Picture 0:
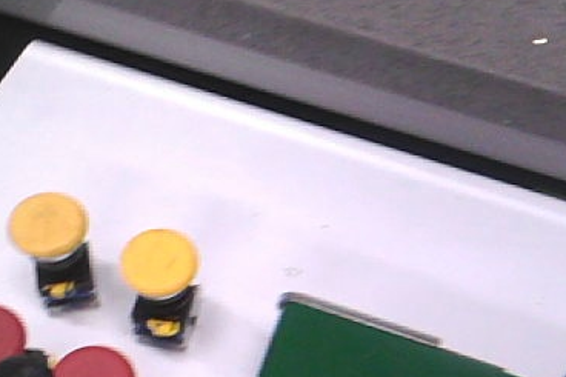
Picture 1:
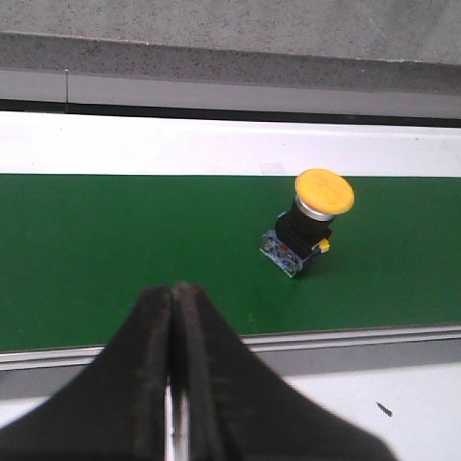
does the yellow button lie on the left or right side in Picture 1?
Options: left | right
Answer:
right
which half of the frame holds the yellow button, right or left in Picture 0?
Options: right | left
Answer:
left
